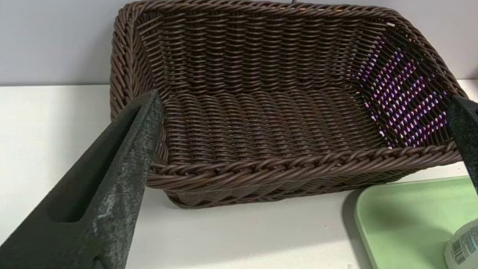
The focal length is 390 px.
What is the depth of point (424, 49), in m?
0.381
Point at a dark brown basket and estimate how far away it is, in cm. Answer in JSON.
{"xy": [307, 88], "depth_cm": 44.9}
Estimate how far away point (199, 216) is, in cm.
32.7
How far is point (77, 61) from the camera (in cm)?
38.5
